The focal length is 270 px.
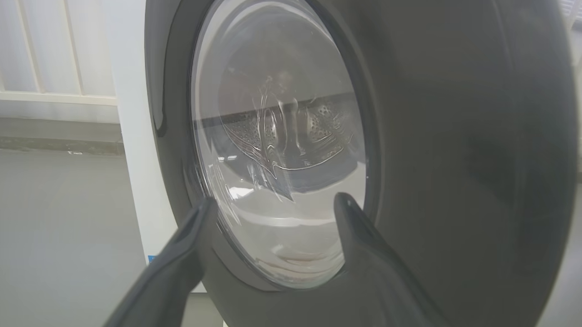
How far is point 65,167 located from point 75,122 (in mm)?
394

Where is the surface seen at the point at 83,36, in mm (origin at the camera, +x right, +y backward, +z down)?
(-905, -1160, -553)

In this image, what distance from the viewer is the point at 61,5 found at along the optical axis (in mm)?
1097

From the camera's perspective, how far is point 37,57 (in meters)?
1.167

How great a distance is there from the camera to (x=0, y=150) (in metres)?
1.195

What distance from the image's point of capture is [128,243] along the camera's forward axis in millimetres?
771

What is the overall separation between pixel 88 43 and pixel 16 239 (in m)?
0.874

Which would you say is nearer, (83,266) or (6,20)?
(83,266)

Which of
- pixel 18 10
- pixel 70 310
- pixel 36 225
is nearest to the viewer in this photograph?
pixel 70 310

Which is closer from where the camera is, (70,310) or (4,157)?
(70,310)

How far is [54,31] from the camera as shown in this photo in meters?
1.134

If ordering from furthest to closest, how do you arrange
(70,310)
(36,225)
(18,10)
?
(18,10)
(36,225)
(70,310)

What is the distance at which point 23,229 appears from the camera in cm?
77.0

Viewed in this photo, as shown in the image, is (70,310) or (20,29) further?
(20,29)

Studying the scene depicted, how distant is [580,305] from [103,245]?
4.462 ft

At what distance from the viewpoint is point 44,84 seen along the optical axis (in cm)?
122.3

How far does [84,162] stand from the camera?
1.187 metres

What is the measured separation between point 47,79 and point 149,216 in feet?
3.969

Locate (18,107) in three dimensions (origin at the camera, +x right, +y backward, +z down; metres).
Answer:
(-1.389, -1.321, -0.287)

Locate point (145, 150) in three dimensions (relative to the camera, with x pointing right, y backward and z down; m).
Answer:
(-0.248, -0.460, -0.021)

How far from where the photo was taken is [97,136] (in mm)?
1286

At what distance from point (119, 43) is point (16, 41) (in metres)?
1.253

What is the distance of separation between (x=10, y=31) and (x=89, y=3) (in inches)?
14.87
